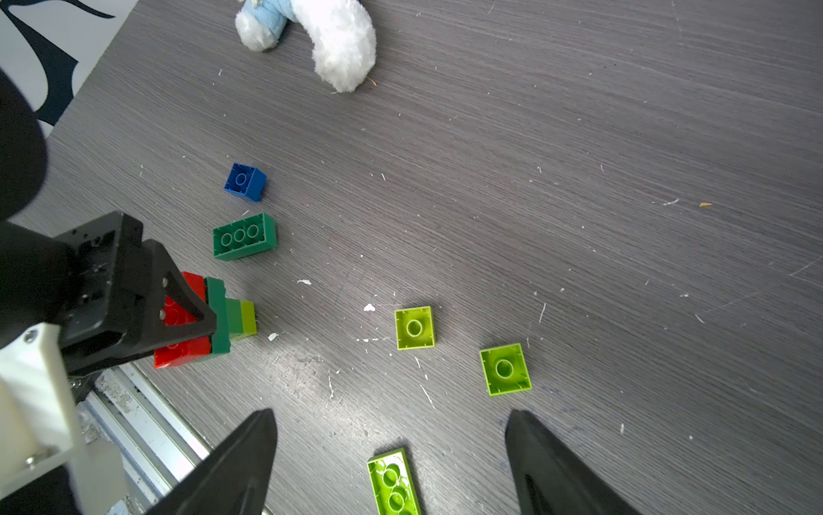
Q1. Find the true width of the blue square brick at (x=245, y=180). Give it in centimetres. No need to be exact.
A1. 4

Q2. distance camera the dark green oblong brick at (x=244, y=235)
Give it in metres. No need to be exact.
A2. 0.30

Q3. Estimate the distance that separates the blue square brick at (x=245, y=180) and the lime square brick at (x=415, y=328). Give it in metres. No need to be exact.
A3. 0.24

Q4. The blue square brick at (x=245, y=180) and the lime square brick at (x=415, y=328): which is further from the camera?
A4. blue square brick

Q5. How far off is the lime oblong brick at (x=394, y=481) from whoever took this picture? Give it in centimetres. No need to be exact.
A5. 24

